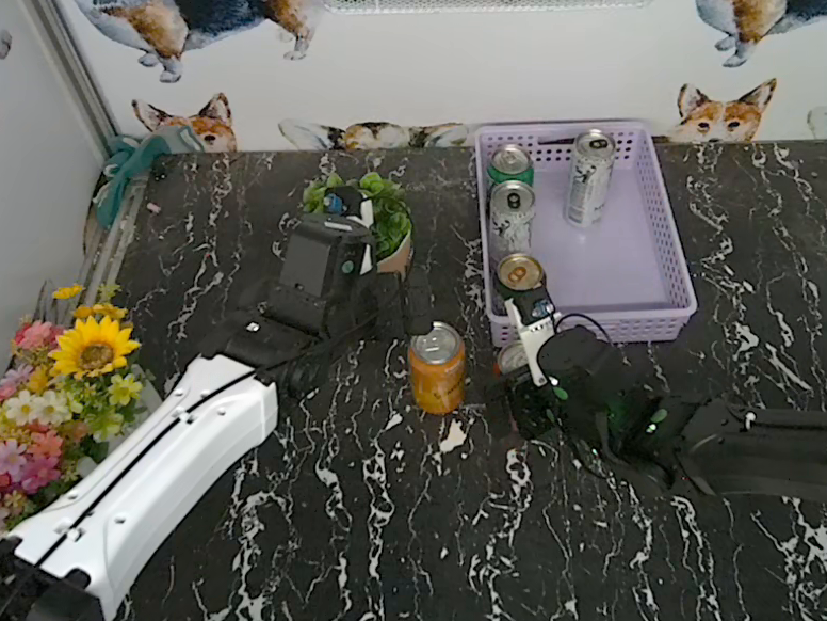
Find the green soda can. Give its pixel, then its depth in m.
(509, 161), 1.074 m
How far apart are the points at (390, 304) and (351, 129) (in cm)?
55.9
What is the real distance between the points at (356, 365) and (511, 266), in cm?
23.6
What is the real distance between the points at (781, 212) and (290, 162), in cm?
74.3
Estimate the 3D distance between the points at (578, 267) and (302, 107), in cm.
48.2
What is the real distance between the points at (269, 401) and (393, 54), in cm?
68.8
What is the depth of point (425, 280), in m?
0.761
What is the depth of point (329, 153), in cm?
125.5
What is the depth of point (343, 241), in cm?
63.5
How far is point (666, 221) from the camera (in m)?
1.058
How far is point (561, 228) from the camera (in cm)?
114.5
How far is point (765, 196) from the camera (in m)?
1.188
